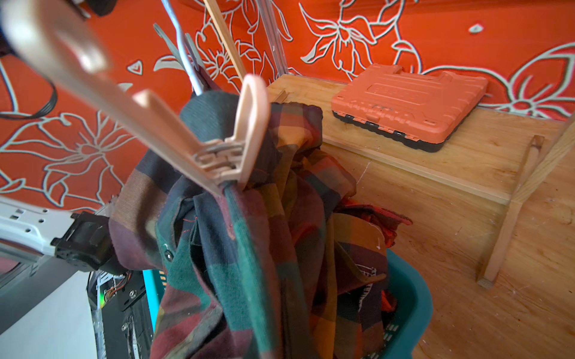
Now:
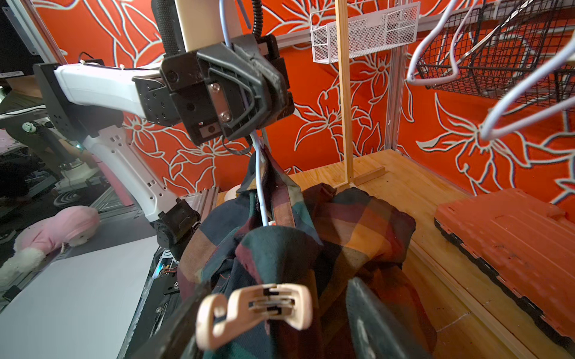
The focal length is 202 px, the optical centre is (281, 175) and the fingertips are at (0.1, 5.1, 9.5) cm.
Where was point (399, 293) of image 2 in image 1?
[323, 163]
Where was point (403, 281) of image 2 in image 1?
[324, 155]
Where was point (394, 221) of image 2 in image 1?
[307, 114]
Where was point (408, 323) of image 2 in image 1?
[335, 177]
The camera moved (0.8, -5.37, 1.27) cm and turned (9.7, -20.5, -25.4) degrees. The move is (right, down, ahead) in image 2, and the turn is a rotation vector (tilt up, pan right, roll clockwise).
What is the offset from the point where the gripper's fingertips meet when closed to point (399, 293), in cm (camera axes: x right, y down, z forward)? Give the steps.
In image 1: (323, 163)
Lens distortion: small, but non-square pixels can throw off triangulation
Depth by eye: about 24.2 cm
Right of the camera: about 14.2 cm
Down from the camera: about 13.3 cm
From the fingertips = (right, down, depth) - fingertips = (14.2, 13.3, 24.2) - (0.1, 5.1, 9.5) = (14.1, 8.2, 14.7) cm
Between the fingers? no
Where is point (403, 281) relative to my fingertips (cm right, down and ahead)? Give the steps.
In image 1: (324, 155)
Lens distortion: small, but non-square pixels can throw off triangulation
Depth by eye: about 25.9 cm
Right of the camera: about 15.7 cm
Down from the camera: about 12.8 cm
From the fingertips = (right, down, depth) - fingertips = (15.7, 12.8, 25.9) - (0.1, 5.1, 9.5) = (15.6, 7.7, 16.4) cm
Between the fingers? no
